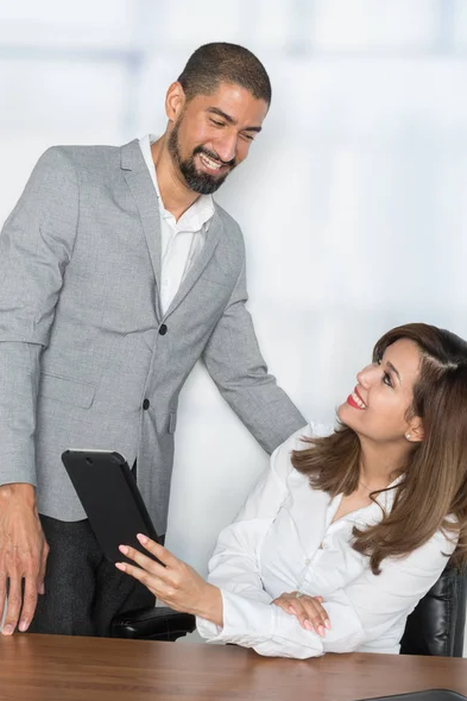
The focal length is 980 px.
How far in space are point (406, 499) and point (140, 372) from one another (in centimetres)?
76

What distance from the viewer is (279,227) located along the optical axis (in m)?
2.99

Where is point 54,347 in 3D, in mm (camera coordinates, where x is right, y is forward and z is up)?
(-453, 2479, 7)

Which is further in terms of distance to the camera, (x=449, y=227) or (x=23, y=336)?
(x=449, y=227)

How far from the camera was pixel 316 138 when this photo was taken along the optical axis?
9.64ft

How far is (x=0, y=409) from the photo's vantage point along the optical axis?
2236 millimetres

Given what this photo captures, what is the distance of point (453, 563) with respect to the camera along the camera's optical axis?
2227 mm

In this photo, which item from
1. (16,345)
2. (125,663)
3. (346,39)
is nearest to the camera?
(125,663)

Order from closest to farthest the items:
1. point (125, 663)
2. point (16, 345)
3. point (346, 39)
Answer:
point (125, 663), point (16, 345), point (346, 39)

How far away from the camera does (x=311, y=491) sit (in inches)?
94.7

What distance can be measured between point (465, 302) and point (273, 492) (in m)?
0.96

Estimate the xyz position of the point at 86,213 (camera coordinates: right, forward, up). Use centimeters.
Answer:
(-37, 245, 34)

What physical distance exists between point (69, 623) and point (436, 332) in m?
1.18

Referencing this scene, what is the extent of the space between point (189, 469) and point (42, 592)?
949 millimetres

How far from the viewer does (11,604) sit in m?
2.01

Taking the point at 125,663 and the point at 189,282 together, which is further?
the point at 189,282

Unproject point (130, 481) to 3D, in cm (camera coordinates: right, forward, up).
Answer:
(-19, 178, -24)

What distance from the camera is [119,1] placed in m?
2.93

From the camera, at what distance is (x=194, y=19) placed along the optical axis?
2.92m

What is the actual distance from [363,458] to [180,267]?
72 centimetres

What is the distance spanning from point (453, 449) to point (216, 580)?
63cm

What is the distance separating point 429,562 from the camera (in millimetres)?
2143

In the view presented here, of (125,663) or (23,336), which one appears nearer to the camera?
(125,663)
